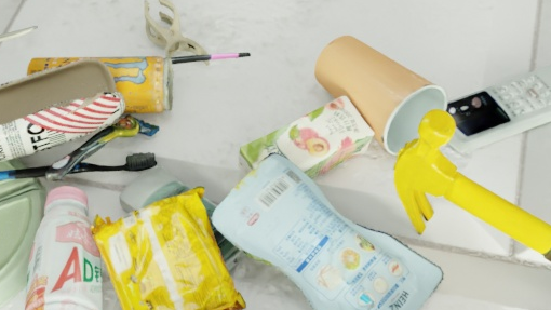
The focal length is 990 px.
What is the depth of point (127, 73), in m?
0.99
